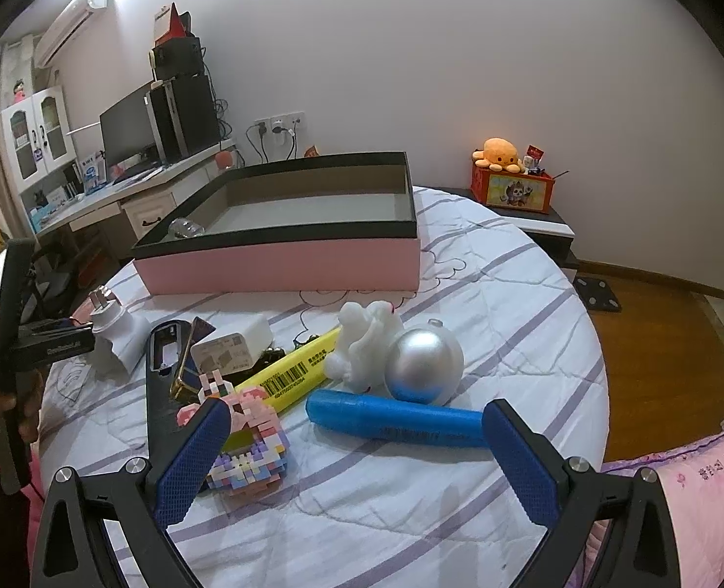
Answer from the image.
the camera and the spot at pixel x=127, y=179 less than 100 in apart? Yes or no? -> yes
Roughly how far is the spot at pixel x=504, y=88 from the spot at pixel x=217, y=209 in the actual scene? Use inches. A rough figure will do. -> 49 in
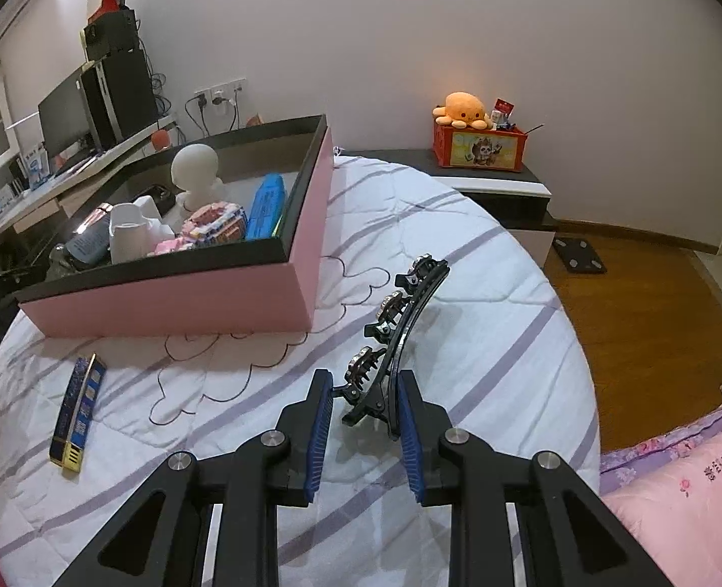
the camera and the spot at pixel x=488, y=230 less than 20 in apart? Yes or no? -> yes
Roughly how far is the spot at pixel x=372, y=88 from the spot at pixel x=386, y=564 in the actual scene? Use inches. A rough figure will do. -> 51 in
